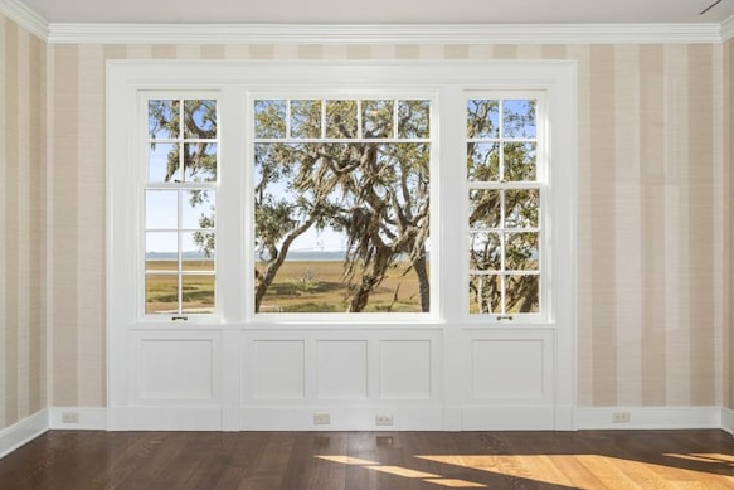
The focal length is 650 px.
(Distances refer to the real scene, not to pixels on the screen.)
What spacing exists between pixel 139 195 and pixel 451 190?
7.50ft

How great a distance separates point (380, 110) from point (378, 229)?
90cm

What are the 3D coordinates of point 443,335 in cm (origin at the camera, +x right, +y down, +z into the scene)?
(56, 66, 472)

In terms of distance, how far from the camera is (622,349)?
4703 mm

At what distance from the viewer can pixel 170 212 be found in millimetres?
4875

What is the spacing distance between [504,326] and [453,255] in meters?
0.64

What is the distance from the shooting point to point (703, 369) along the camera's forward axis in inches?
185

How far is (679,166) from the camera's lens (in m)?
4.70

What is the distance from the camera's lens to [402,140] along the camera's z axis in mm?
4831

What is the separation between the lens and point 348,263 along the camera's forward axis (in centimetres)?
494

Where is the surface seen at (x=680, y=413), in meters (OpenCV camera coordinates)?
(2.28, 1.23, 4.69)

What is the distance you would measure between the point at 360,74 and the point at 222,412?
2628 mm

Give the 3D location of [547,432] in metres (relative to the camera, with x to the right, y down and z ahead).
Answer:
(1.29, 1.34, 4.62)

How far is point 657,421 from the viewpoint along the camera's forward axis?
469 cm

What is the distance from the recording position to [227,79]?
475 cm

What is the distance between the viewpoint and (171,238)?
4.87 metres

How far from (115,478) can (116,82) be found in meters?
2.72

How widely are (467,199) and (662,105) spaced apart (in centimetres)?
156
